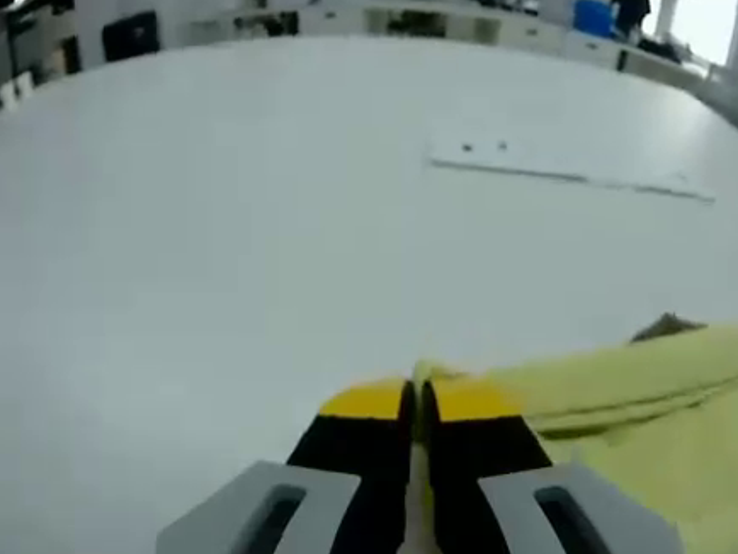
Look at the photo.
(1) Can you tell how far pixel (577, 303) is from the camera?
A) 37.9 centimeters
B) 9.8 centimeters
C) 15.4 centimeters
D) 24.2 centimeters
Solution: C
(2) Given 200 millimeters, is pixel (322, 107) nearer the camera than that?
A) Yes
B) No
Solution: B
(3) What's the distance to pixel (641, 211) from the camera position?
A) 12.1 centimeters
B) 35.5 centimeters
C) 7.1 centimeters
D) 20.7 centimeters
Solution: D
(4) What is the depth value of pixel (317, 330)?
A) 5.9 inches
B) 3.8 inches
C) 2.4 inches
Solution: A
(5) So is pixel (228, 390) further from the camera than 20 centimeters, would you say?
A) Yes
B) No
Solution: B
